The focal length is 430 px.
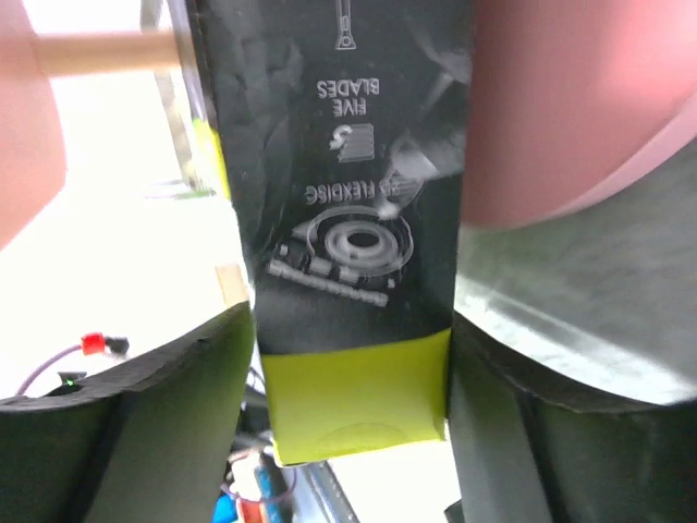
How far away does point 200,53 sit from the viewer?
0.085 metres

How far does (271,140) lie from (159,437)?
62mm

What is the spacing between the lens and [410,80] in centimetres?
9.0

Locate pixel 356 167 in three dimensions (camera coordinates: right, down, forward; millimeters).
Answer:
(0, -20, 95)

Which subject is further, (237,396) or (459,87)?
(237,396)

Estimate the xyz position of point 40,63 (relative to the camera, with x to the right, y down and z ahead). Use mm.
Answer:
(-227, -140, 304)

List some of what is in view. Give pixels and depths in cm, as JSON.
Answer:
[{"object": "wooden post", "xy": [109, 49], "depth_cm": 32.0}, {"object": "black-and-lime box", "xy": [349, 218], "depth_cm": 10.0}]

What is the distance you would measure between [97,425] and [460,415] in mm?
81

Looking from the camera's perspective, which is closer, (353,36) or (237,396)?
(353,36)

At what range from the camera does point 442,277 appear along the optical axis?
0.111 m

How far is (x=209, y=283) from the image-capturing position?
96.5cm

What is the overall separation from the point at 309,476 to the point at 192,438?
2.299 feet

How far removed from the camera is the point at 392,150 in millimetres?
95

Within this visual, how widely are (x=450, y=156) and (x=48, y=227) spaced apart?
0.932m

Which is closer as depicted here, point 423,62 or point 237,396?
point 423,62

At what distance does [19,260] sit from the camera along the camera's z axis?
79.6 centimetres

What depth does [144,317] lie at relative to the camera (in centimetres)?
92.0

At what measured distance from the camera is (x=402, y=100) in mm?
91
